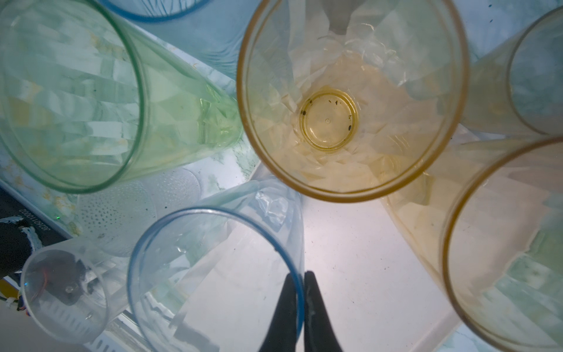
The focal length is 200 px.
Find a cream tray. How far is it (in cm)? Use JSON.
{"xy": [350, 243], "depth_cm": 22.3}
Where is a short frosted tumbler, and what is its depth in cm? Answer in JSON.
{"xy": [122, 213], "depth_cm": 16.6}
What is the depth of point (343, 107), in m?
0.20
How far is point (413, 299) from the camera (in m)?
0.22
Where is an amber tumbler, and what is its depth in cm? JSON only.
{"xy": [350, 100], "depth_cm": 20.0}
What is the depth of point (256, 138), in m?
0.08
